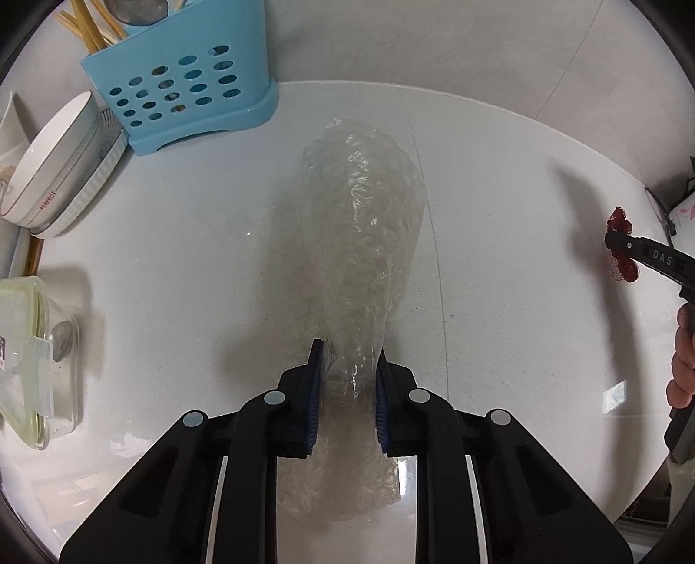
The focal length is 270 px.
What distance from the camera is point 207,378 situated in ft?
0.44

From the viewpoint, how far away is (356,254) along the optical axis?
0.11 meters

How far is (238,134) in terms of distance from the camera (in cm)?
19.4

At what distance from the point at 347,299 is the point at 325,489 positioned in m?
0.10

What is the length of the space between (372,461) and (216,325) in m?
0.11

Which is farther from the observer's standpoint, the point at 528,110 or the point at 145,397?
the point at 528,110

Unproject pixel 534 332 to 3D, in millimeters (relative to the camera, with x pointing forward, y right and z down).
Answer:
(151, 133, 33)

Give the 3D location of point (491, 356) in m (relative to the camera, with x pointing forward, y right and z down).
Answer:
(0.145, 0.092, 0.045)

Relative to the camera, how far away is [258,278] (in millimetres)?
154

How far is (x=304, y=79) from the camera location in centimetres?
21.8

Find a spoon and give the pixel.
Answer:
[60, 340]

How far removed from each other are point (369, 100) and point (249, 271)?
0.656 feet

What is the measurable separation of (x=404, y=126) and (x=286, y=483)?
275mm

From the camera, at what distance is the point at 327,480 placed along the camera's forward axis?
4.13 inches

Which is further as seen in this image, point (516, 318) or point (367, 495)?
point (516, 318)

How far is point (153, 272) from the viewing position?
0.498 feet

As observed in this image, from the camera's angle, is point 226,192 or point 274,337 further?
point 226,192

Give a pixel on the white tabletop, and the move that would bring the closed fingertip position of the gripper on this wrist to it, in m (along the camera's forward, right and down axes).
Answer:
(173, 261), offset (0.024, -0.116, -0.051)

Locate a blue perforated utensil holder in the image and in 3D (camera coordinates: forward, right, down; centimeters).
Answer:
(182,86), at (13.6, -12.7, -15.5)

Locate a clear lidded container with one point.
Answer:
[31,360]

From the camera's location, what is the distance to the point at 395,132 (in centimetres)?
20.0
